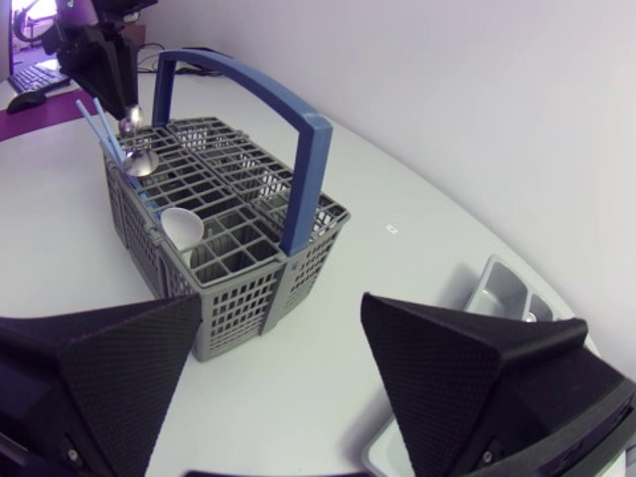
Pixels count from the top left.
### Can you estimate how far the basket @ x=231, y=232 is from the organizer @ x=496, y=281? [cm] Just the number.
41.0

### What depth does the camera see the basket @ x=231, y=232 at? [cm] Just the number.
19.4

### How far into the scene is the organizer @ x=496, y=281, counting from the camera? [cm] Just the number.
41.2

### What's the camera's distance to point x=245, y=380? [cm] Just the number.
23.9

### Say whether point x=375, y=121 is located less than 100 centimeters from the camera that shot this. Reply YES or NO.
YES

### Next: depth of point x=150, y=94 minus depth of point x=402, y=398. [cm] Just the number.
56.4

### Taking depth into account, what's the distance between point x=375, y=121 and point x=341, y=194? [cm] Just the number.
33.2

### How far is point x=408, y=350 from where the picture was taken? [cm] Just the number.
7.7

